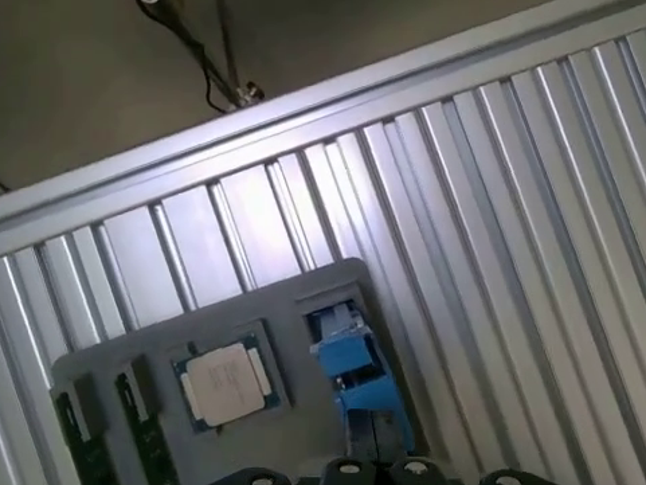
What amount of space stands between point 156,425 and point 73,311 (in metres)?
0.090

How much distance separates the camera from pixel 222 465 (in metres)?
0.328

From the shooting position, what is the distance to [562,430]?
333 millimetres

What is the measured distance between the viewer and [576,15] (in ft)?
1.089

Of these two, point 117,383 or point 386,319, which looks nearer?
point 117,383

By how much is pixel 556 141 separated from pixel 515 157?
0.029 meters

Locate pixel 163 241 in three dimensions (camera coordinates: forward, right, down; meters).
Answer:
(0.338, -0.102, -0.001)

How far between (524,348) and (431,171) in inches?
4.96

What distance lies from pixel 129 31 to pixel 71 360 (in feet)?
3.440

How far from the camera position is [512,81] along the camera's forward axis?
33.5cm

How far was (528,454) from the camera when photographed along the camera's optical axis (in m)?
0.333

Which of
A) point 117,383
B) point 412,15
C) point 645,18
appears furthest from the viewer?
point 412,15

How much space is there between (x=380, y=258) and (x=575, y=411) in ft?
0.511

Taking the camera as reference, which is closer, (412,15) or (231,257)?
(231,257)

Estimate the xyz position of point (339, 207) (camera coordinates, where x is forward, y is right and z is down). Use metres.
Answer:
(0.335, 0.010, -0.022)

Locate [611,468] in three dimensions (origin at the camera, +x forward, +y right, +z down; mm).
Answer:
(333, 181, 142)

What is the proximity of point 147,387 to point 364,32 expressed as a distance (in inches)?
40.29

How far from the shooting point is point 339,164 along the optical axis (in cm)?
33.6

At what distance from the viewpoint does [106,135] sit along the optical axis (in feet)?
3.859

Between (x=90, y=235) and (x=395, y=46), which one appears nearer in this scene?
(x=90, y=235)

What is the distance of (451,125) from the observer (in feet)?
1.113

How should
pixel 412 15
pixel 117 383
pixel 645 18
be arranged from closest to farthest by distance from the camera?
pixel 117 383
pixel 645 18
pixel 412 15

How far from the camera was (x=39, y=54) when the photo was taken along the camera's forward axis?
46.36 inches
